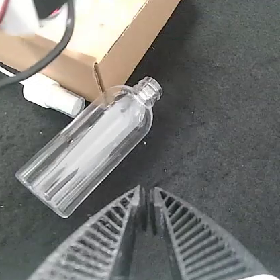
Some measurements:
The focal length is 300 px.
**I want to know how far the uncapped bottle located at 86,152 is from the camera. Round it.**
Looks like 18 cm.

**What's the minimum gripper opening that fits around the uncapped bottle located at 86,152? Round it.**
Just about 4 cm.

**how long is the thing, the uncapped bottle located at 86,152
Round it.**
I'd put the uncapped bottle located at 86,152 at 10 cm.

